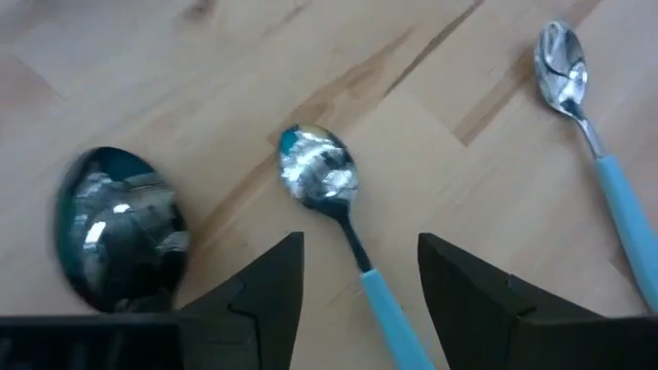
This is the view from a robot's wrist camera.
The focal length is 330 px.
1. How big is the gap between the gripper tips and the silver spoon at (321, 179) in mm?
about 38 millimetres
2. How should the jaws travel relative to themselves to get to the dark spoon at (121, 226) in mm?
left 85 millimetres, then up 3 millimetres, then forward 8 millimetres
